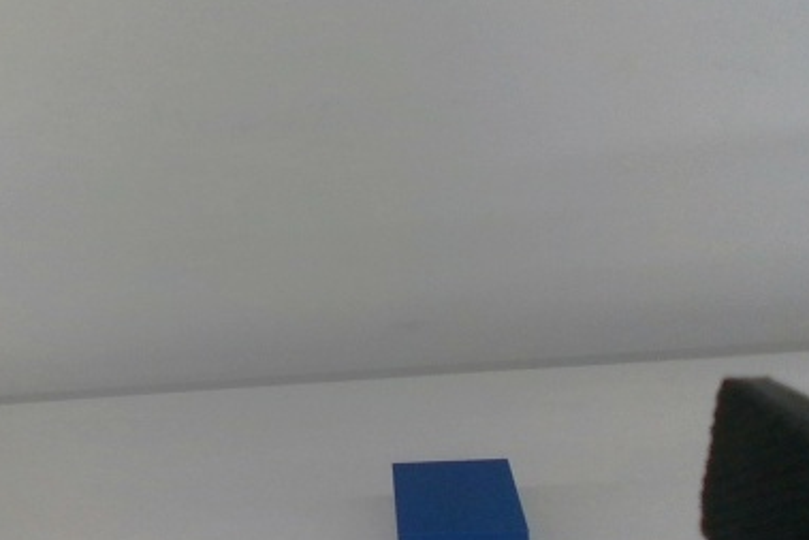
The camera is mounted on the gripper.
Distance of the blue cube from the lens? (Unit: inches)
14.6 inches
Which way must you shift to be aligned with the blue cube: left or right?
right
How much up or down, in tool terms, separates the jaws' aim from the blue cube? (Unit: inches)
down 6.4 inches
